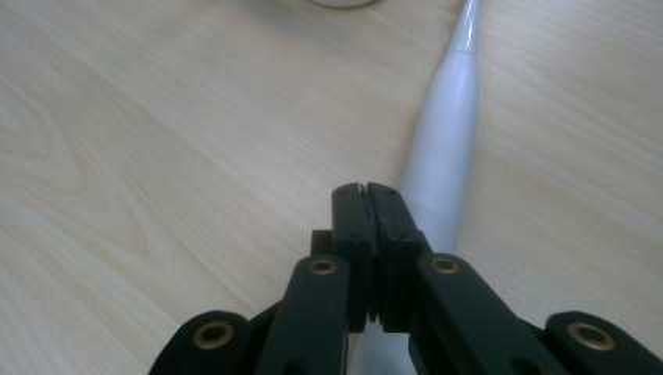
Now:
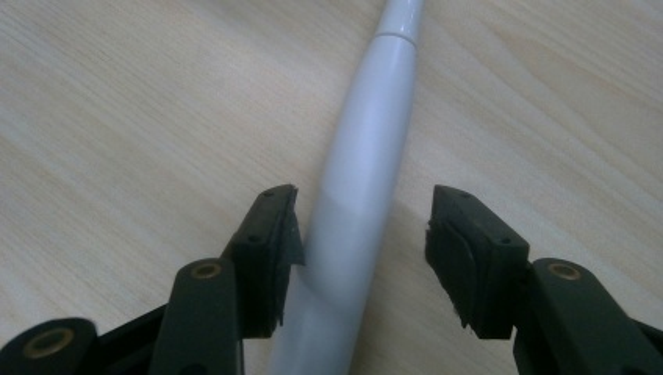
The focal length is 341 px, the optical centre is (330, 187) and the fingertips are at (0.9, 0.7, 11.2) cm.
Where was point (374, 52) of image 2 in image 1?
[445, 68]
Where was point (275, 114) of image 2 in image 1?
[369, 111]
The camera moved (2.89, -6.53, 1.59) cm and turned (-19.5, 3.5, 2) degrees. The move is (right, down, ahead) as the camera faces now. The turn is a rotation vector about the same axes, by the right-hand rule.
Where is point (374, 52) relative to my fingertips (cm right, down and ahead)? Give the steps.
Match in image 1: (445, 68)
Lens distortion: small
Corrected for the turn = (445, 68) rotated by (19.5, -3.5, -2) degrees = (436, -87)
Shift in y = -87 − 52 = -139 px
Pixels from centre = -87 − 187 = -274 px
Depth = (focal length × move down − pixels from centre × move ahead) ÷ shift = (341 × (-6.53) − (-274) × 1.59) ÷ (-139) = (-2226.73 − (-435.66)) ÷ (-139) = -1791.07 ÷ (-139) = 12.9 cm
Right of the camera = (x − centre x) × depth ÷ focal length = (374 − 330) × 12.9 ÷ 341 = 1.7 cm
Down from the camera = (y − centre y) × depth ÷ focal length = (52 − 187) × 12.9 ÷ 341 = -5.1 cm
From the fingertips = (right, down, depth) − fingertips = (1.7, -5.1, 12.9) − (0.9, 0.7, 11.2) = (0.8, -5.8, 1.7) cm
Between the fingers? no
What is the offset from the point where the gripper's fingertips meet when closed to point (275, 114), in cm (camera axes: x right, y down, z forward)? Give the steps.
Match in image 1: (369, 111)
Lens distortion: small
Corrected for the turn = (369, 111) rotated by (19.5, -3.5, -2) degrees = (347, -27)
Shift in y = -27 − 114 = -141 px
Pixels from centre = -27 − 187 = -214 px
Depth = (focal length × move down − pixels from centre × move ahead) ÷ shift = (341 × (-6.53) − (-214) × 1.59) ÷ (-141) = (-2226.73 − (-340.26)) ÷ (-141) = -1886.47 ÷ (-141) = 13.4 cm
Right of the camera = (x − centre x) × depth ÷ focal length = (275 − 330) × 13.4 ÷ 341 = -2.2 cm
Down from the camera = (y − centre y) × depth ÷ focal length = (114 − 187) × 13.4 ÷ 341 = -2.9 cm
From the fingertips = (right, down, depth) − fingertips = (-2.2, -2.9, 13.4) − (0.9, 0.7, 11.2) = (-3.1, -3.6, 2.2) cm
Between the fingers? no
